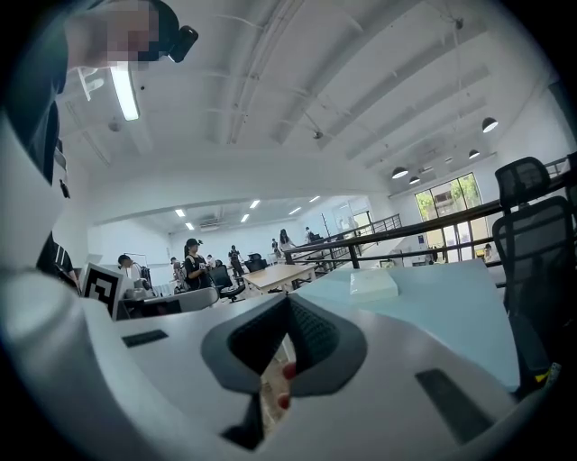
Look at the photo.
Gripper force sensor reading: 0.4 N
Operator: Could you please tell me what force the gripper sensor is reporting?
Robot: 0.4 N
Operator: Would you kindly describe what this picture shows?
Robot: A wide fisheye view over a pale gripper with dark jaws shows a bright white room with tables, office chairs, a dark railing, hanging lamps and several people in the background.
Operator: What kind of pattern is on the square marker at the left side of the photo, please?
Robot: A blocky black-and-white pattern
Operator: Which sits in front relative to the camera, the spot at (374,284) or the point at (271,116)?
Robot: The spot at (374,284)
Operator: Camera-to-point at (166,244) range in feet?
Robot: Approximately 17.7 ft
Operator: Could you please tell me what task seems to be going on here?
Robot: Someone seems to be operating or demonstrating a gripper at a table in a large shared room, though the exact task isn't clear.
